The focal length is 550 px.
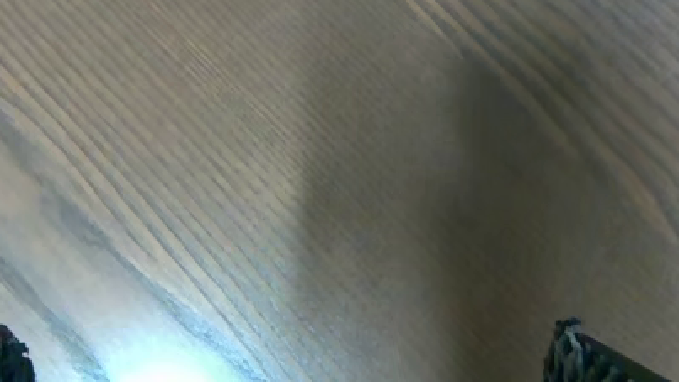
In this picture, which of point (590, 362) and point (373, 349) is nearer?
point (590, 362)

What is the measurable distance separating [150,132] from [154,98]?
0.018 m

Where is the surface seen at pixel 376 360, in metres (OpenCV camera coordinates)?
(0.016, 0.077, 0.254)

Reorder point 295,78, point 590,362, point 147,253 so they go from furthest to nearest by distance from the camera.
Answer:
point 295,78
point 147,253
point 590,362

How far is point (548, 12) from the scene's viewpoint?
293mm

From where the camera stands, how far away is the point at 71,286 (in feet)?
0.816

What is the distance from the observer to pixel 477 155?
0.275m

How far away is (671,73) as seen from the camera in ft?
0.956

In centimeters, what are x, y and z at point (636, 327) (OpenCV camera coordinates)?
(13.6, 6.3, 26.6)

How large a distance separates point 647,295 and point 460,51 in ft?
0.479

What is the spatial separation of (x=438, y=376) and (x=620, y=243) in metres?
0.108

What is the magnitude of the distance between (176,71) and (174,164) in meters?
0.049

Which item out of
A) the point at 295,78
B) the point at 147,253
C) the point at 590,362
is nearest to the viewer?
the point at 590,362

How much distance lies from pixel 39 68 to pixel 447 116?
21.0cm

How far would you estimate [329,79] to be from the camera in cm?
27.7

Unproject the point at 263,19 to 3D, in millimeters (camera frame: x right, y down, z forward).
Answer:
(-40, -90, 281)

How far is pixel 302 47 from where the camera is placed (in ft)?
0.915

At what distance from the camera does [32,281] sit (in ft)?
0.813

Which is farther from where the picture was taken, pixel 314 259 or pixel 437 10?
pixel 437 10

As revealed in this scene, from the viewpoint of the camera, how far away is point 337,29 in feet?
0.927

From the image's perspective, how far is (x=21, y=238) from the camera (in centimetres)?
25.1

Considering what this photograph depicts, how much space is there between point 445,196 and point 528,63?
0.083 meters
